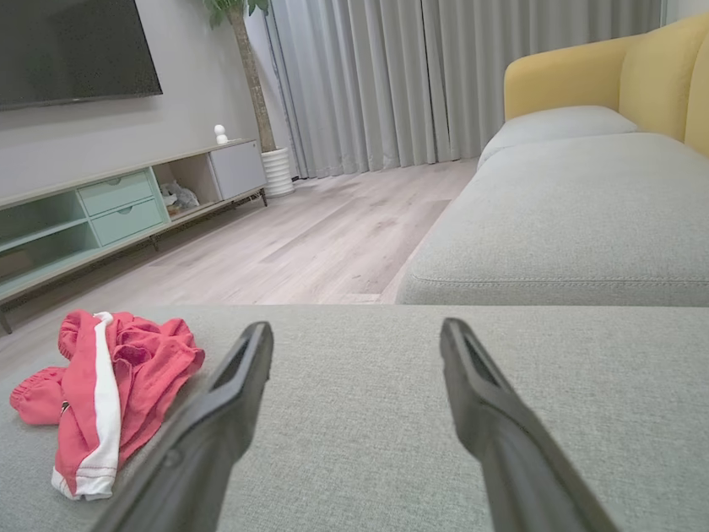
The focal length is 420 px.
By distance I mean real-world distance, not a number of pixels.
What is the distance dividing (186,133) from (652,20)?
3224mm

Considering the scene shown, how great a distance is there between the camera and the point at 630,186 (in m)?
0.714

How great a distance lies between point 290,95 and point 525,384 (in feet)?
13.387

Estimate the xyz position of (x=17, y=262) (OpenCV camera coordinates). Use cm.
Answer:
(-157.6, -1.9, 189.8)

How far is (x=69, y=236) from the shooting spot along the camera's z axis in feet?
6.740

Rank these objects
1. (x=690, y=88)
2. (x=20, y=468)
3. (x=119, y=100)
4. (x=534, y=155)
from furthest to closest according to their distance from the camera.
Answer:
(x=119, y=100), (x=690, y=88), (x=534, y=155), (x=20, y=468)

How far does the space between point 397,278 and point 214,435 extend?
1392 millimetres

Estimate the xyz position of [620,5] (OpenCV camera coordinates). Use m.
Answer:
(1.771, -1.733, 2.842)

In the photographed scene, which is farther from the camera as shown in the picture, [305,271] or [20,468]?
[305,271]

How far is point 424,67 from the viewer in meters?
3.447

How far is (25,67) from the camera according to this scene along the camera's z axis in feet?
6.334

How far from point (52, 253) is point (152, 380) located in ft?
7.221

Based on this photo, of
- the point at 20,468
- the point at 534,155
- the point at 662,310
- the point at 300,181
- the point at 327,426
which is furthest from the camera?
the point at 300,181

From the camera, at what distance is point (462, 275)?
58.1cm

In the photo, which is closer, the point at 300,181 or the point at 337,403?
the point at 337,403

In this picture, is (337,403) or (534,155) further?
(534,155)

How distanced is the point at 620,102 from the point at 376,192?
4.834ft

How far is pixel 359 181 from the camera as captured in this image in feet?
11.330

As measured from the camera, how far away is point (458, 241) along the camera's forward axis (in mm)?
653

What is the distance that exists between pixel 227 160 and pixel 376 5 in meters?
1.794

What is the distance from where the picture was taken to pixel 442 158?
364.3 cm

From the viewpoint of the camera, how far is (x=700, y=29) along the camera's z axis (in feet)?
3.984

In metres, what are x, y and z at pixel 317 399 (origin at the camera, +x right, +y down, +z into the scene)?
(-0.027, 0.098, 0.298)
